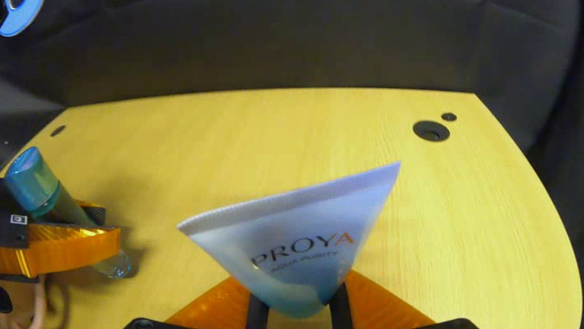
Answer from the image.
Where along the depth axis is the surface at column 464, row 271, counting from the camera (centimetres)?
The camera is 18.4 centimetres from the surface at column 464, row 271.
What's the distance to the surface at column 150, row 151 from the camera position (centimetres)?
36.3 centimetres, roughly.
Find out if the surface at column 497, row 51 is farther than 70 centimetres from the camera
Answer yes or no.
No.
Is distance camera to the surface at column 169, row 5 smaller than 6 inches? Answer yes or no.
No.
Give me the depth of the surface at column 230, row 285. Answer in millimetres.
Roughly 118 millimetres from the viewpoint.
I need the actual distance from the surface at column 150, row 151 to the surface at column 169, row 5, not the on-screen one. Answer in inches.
Just about 10.9 inches.
